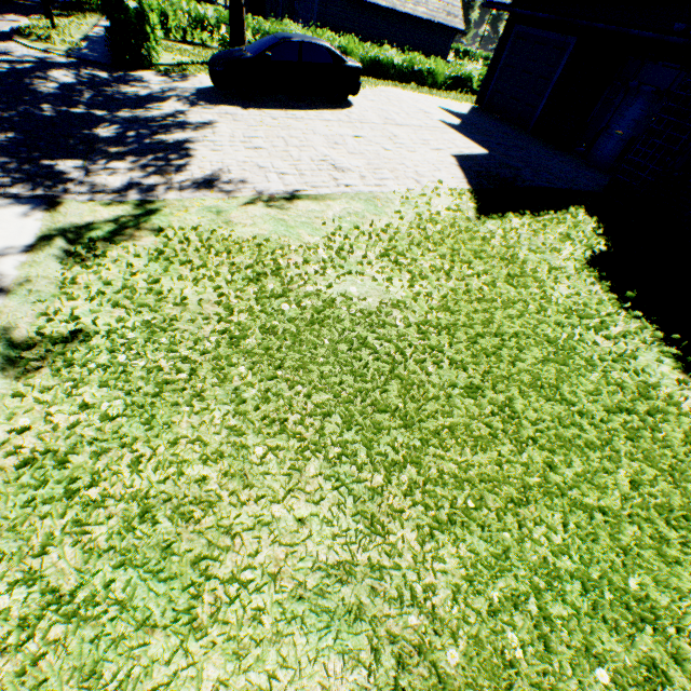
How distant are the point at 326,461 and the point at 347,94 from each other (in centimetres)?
1299

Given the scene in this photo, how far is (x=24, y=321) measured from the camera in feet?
12.6

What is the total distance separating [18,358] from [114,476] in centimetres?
178

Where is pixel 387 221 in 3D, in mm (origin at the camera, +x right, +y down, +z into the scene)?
(828, -2461, 6879)

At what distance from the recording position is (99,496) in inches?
110

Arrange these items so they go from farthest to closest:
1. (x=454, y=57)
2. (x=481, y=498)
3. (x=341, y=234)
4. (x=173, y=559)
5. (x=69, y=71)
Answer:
(x=454, y=57)
(x=69, y=71)
(x=341, y=234)
(x=481, y=498)
(x=173, y=559)

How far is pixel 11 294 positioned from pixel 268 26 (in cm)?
2218

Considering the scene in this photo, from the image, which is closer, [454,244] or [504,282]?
[504,282]

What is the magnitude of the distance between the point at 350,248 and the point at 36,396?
448cm

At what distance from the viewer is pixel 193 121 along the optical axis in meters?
9.11

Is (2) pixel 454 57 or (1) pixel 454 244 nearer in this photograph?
(1) pixel 454 244

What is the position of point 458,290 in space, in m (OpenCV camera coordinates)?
(1.74, -0.84, 5.33)

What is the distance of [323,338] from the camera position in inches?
166

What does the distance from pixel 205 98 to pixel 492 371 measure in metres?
11.9

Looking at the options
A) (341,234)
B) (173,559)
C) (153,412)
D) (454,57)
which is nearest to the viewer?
(173,559)

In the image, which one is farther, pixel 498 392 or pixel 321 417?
pixel 498 392

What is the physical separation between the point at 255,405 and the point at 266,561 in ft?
4.67

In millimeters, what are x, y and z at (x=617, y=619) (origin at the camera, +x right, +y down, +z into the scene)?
(2042, 2058, 2598)

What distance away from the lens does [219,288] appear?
464 centimetres

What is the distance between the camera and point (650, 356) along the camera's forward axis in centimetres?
482

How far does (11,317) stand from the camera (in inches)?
148

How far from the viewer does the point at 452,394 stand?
3.76 metres

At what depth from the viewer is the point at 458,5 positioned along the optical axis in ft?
80.2
